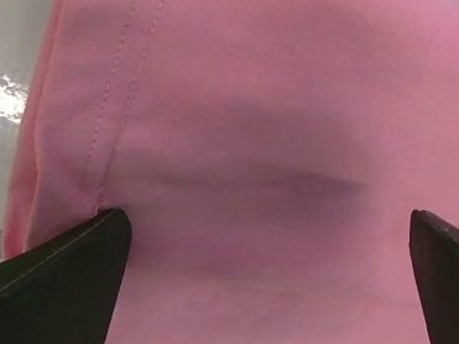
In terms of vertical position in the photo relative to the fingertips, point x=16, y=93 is further up.
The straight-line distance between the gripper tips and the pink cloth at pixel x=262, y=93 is 0.039m.
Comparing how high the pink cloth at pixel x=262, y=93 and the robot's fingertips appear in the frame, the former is higher.
